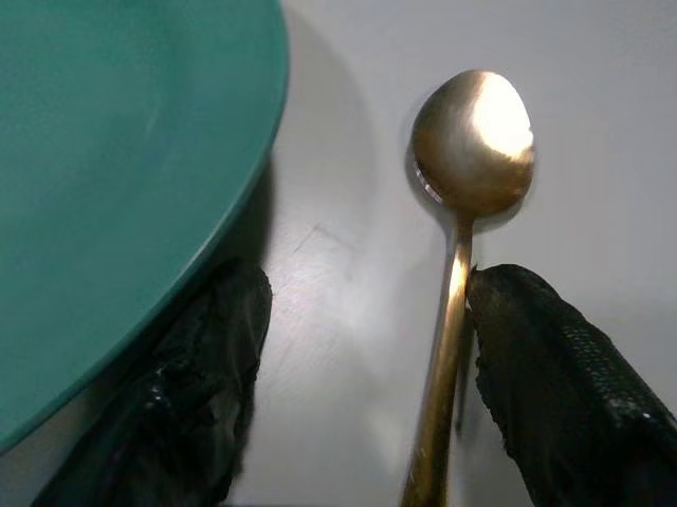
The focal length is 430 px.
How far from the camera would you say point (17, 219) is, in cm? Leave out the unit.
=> 9.8
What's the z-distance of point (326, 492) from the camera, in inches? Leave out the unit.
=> 3.5
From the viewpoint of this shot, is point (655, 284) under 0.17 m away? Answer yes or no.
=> yes
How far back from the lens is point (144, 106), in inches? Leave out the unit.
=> 4.3
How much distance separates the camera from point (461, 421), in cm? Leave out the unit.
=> 9.3
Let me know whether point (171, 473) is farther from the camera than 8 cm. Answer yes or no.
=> no
